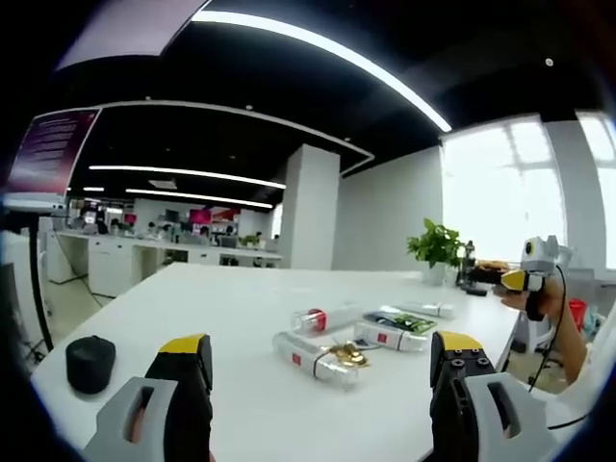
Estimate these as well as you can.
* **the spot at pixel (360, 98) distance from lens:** 7 ft
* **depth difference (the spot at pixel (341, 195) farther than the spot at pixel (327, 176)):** 3 ft
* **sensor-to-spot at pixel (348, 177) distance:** 13 ft
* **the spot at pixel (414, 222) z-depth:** 9 ft
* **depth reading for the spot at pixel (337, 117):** 8 ft
